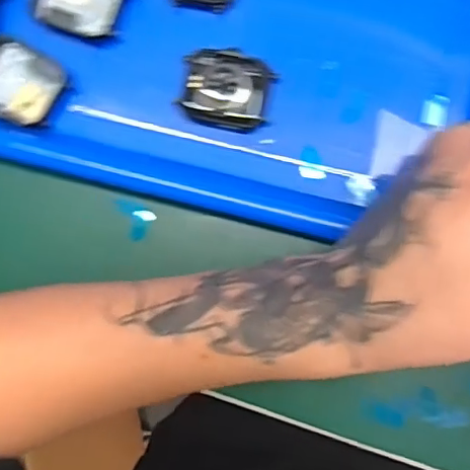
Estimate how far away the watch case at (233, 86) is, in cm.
28.3
